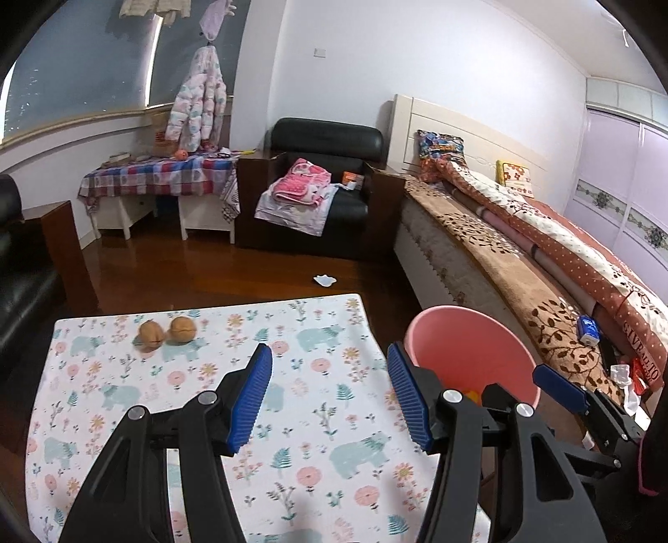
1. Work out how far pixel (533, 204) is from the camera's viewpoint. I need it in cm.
148.4
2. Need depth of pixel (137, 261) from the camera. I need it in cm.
126.4
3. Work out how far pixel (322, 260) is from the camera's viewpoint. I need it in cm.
149.6
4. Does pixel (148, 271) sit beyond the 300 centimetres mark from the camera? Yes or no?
No.
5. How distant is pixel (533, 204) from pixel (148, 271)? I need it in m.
2.702
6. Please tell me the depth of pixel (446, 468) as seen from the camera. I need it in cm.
4.8
